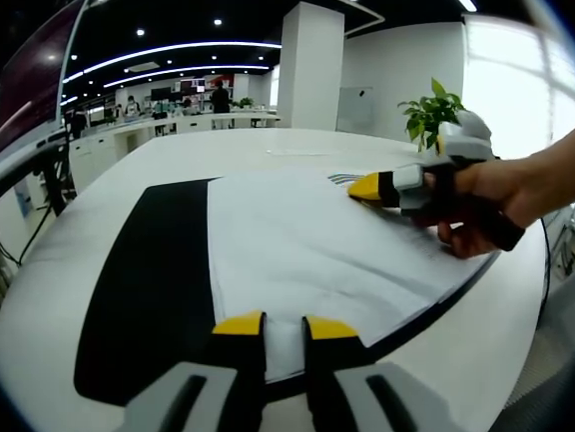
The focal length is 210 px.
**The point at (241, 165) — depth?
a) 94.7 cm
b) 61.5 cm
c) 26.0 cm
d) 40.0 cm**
d) 40.0 cm

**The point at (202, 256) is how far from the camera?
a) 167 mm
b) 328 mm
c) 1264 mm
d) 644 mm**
a) 167 mm

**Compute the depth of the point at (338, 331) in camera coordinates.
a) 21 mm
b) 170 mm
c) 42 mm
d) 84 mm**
d) 84 mm

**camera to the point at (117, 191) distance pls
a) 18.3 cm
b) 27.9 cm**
b) 27.9 cm

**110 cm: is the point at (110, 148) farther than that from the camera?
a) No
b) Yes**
b) Yes

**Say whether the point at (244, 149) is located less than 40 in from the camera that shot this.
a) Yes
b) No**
a) Yes

